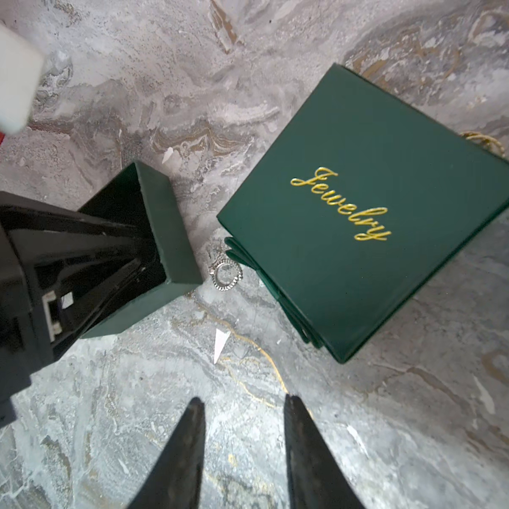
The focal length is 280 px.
1. The distance from the gripper fingertips to the box at [370, 191] is what?
Measured at the fingertips, my distance to the box at [370, 191] is 0.088 metres.
2. how far is the small white scrap at [222, 336] in front of gripper along the direction its pointing
The axial distance from the jaws to the small white scrap at [222, 336] is 0.070 metres.
3. Lateral offset direction of the small white scrap at [222, 336] relative to the TCP: left or right?
The small white scrap at [222, 336] lies to the gripper's left.
